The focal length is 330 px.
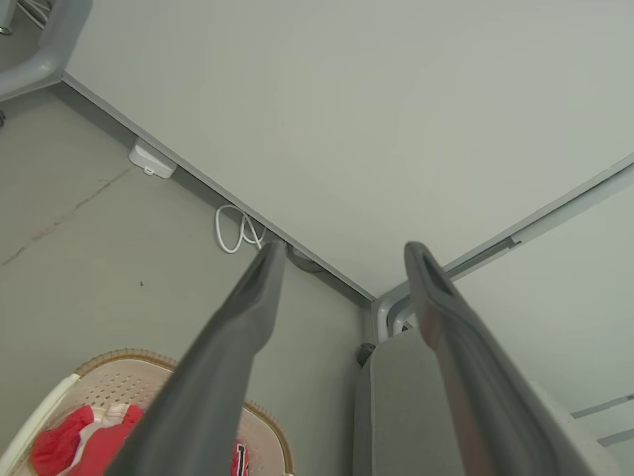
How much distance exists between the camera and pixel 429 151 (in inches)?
26.27

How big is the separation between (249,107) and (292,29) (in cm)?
17.0

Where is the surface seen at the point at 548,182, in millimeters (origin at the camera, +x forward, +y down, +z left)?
(677, -129, -534)

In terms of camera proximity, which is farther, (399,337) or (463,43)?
(399,337)

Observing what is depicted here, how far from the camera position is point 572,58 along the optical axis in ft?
1.69

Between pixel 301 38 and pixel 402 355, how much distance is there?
652 millimetres

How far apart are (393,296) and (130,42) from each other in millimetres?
865

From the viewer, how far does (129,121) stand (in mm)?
706

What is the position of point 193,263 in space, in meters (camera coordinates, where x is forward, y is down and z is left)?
(0.712, 0.053, 0.255)

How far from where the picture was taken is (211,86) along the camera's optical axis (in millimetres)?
640

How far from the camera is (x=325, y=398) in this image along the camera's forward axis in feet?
2.43

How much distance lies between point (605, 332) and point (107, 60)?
5.126ft

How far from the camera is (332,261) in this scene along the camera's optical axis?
0.91 meters

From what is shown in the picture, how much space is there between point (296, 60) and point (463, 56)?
307 mm

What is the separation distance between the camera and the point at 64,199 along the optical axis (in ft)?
1.98

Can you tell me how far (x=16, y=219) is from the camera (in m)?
0.53

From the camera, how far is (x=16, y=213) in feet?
1.76

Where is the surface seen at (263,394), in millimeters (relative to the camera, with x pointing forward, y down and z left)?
(647, 303, 101)

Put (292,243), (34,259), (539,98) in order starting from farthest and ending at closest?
(292,243) > (539,98) > (34,259)

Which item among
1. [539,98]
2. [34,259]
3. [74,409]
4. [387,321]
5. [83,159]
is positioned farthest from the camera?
[387,321]

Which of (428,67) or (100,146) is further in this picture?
(100,146)

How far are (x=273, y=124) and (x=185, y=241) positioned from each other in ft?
1.03
